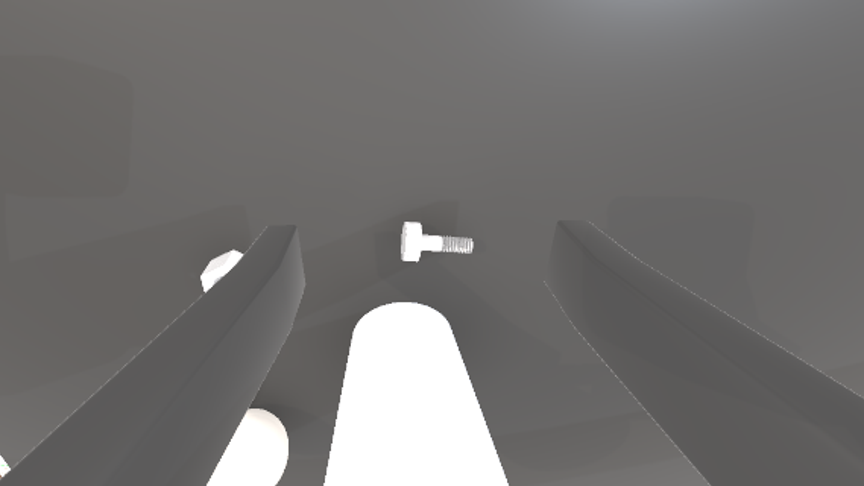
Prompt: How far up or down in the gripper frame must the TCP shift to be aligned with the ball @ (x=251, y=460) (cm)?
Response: Jog 11.6 centimetres down.

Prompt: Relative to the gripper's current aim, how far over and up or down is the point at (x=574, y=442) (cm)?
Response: Correction is 10.3 centimetres right and 16.4 centimetres down.

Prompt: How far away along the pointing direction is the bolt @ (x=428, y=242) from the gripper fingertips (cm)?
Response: The bolt @ (x=428, y=242): 2.6 centimetres.

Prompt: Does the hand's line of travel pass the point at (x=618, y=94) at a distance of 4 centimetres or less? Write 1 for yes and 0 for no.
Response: 0

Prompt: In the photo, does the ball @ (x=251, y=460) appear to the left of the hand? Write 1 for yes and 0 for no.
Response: 1

